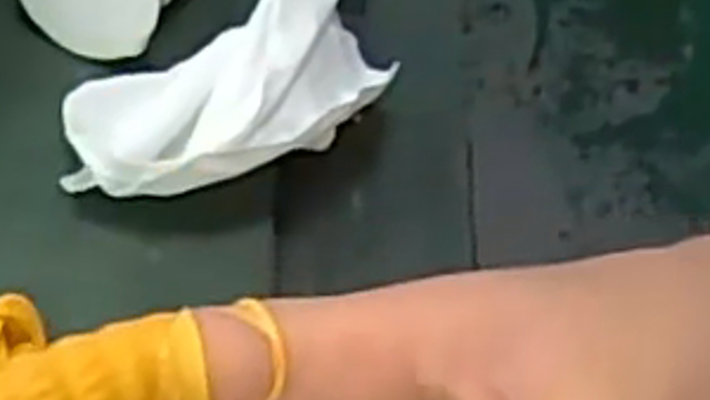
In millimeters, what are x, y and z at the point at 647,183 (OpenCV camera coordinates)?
(275, -16, 1343)

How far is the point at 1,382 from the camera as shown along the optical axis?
9.15 inches

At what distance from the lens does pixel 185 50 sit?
42.4 centimetres

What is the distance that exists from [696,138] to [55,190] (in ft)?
3.513

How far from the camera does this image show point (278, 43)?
16.03 inches

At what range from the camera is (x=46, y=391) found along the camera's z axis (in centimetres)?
23.4

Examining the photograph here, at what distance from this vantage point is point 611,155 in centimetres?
136.9

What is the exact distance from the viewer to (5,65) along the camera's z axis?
0.430m

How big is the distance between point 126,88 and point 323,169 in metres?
0.064

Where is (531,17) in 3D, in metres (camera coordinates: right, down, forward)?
(0.178, -0.186, 1.435)

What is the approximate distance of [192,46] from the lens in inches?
16.80

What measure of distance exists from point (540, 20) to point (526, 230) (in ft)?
0.893

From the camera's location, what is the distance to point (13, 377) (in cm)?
23.3

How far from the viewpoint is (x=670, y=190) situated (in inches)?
53.16

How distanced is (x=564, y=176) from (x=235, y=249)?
0.958 m

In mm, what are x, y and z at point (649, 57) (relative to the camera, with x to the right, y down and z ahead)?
(303, -147, 1468)

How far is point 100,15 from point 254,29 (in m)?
0.051

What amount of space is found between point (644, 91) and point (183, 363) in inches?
49.16
